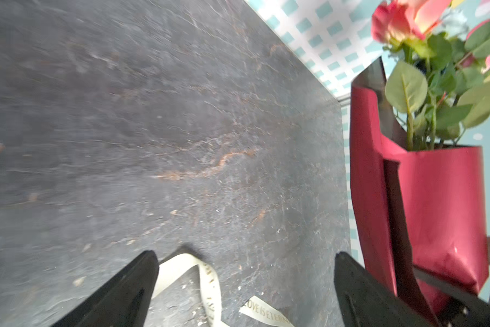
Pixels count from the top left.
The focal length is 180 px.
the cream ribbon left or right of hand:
Right.
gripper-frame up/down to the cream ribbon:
Down 22.9 centimeters.
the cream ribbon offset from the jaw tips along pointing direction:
9.0 centimeters.
